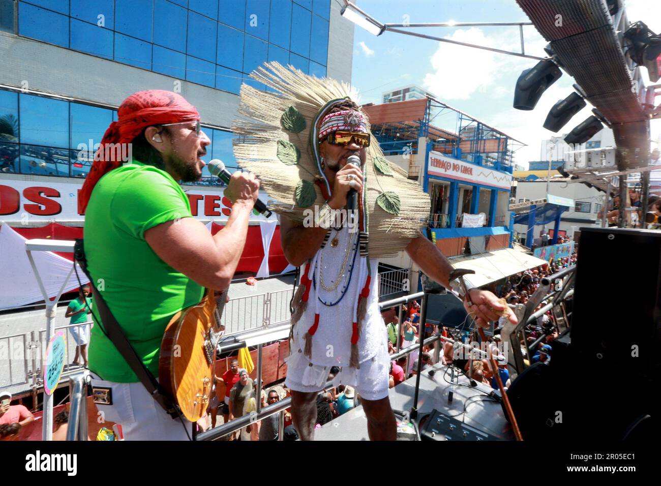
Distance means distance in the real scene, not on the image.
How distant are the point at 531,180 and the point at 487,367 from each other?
31.5 meters

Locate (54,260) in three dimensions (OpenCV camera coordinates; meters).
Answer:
(-4.06, 0.25, 5.06)

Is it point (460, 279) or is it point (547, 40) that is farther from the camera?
point (547, 40)

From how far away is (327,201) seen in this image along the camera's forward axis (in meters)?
1.58

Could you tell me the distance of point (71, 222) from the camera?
348 inches

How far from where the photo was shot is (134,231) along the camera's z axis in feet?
3.57

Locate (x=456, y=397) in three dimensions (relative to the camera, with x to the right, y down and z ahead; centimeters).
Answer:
(104, 127, 284)

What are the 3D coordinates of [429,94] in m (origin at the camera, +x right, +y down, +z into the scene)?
(4.40, -6.56, 15.26)

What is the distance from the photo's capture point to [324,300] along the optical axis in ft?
5.16

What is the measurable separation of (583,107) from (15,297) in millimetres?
9607

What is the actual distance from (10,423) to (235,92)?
12.9 metres

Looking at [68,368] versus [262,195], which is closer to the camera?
[68,368]

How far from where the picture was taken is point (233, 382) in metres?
4.95

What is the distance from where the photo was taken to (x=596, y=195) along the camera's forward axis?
3016 cm

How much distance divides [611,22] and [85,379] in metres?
4.07

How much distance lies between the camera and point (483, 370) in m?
4.67

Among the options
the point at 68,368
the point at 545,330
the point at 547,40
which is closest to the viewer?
the point at 547,40

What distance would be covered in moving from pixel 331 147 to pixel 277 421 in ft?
8.06

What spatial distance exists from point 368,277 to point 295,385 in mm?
619

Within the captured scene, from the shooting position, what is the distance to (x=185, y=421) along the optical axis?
1292mm

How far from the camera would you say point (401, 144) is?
16.2m

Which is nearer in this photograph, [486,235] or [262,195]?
[262,195]

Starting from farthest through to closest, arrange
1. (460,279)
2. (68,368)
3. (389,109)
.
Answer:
(389,109)
(68,368)
(460,279)
